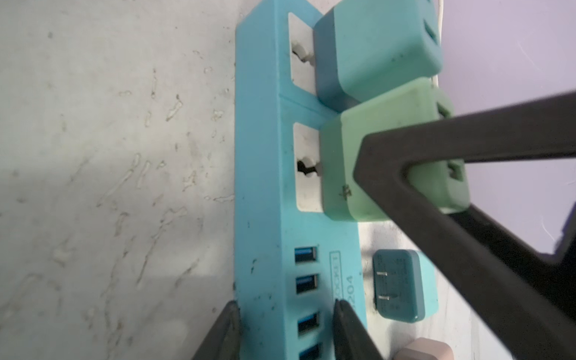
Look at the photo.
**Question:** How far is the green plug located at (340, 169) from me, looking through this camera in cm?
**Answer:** 9.8 centimeters.

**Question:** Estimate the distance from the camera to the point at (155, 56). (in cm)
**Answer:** 9.8 centimeters.

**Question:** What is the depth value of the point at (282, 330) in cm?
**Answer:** 8.4 centimeters.

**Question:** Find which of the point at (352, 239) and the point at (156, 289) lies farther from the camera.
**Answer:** The point at (352, 239).

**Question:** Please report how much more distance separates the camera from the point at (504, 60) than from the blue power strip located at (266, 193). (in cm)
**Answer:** 29.5 centimeters.

